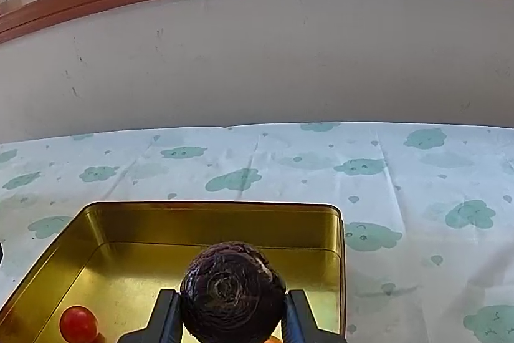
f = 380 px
Input: Which way does the large dark round fruit near (232, 293) slide in the picture if it's pulled away from the cherry tomato near (79, 327), left or right?
[A] left [B] right
Output: B
Input: If you subtract the horizontal image position of the large dark round fruit near (232, 293) from that of the cherry tomato near (79, 327), measured from the left edge, is the result positive?
[A] yes [B] no
Output: B
Input: With only the camera's flash as light, would the large dark round fruit near (232, 293) receive less flash light than the cherry tomato near (79, 327)?
[A] no [B] yes
Output: A
